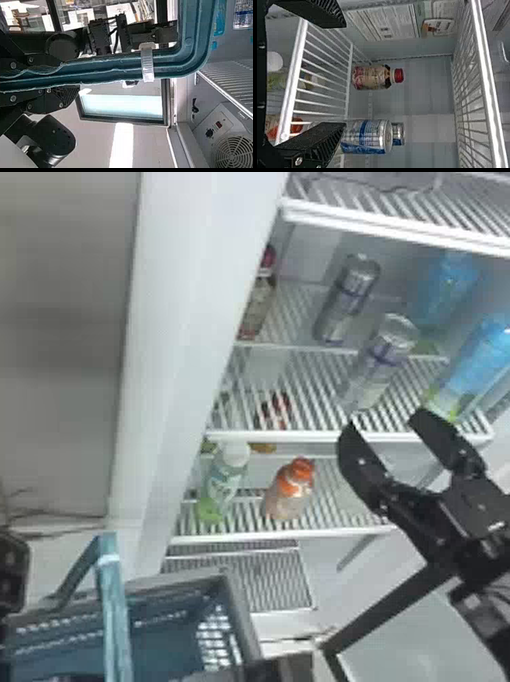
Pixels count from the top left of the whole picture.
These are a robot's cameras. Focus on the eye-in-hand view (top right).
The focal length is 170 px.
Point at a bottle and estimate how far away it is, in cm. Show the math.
Pixel: (373, 77)
Edge pixels: (351, 78), (403, 75)
Span in pixels = sqrt((403 - 351)^2 + (78 - 75)^2) = 52 px
Actual span ≈ 13.3 cm
Depth = focal length * actual span / span in pixels = 170 * 13.3 / 52 = 43.5 cm
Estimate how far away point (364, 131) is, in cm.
25.6
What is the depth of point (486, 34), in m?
0.438
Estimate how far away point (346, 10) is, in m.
0.338
